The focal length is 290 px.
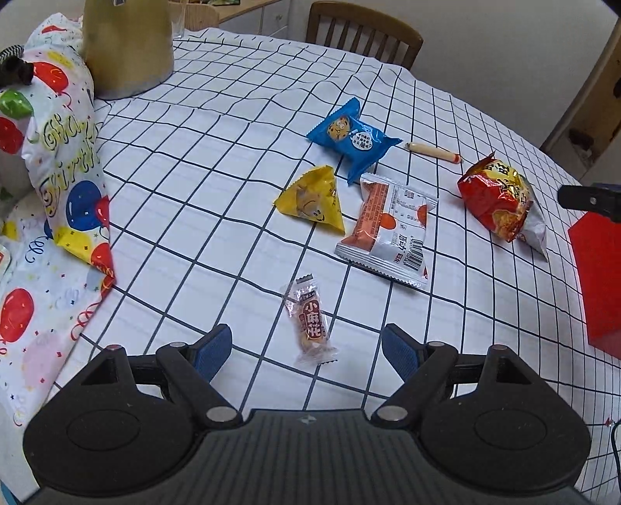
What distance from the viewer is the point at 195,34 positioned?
45.5 centimetres

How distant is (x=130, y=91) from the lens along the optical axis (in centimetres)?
31.5

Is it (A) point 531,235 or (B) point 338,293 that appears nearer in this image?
(B) point 338,293

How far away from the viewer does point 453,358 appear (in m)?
0.086

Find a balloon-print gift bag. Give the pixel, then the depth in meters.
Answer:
[65,166], 0.162 meters

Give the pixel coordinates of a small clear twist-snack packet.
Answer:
(310, 326)

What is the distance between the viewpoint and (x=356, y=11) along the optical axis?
0.791 m

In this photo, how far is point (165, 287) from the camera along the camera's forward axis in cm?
20.1

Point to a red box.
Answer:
[599, 280]

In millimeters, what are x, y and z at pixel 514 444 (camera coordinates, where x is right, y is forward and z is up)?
(44, 40, -39)

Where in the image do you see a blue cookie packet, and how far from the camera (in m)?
(353, 138), 0.264 m

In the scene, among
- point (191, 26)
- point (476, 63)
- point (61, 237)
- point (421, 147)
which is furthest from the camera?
point (476, 63)

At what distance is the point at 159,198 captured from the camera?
240mm

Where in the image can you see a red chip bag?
[500, 202]

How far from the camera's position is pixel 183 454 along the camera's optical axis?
0.146 ft

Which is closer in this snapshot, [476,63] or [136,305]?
[136,305]

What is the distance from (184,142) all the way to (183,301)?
0.608 ft

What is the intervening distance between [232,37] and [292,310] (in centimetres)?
57.5

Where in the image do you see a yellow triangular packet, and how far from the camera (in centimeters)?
[314,198], 22.9 centimeters

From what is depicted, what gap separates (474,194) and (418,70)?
1041 millimetres

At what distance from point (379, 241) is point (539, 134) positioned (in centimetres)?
143.0

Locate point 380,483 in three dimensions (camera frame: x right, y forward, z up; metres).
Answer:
(0.013, 0.040, -0.040)

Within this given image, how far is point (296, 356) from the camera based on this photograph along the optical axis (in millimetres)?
194
